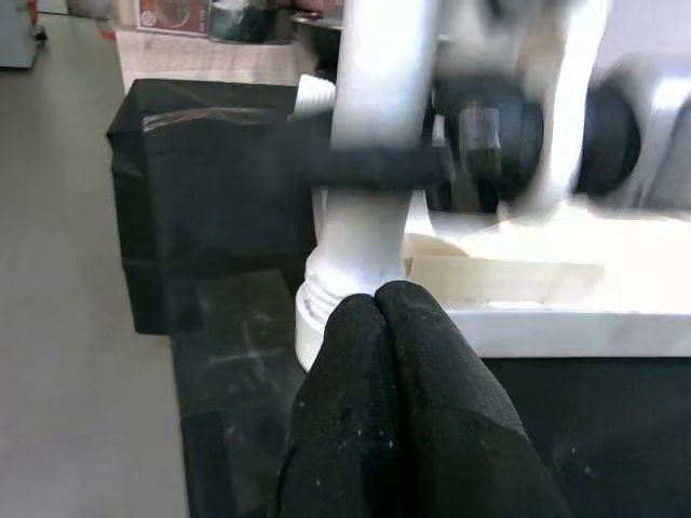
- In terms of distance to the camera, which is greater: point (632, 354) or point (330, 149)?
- Point (632, 354).
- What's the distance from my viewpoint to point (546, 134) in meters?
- ~0.14 metres.
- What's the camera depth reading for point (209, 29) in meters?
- ~1.05 metres.
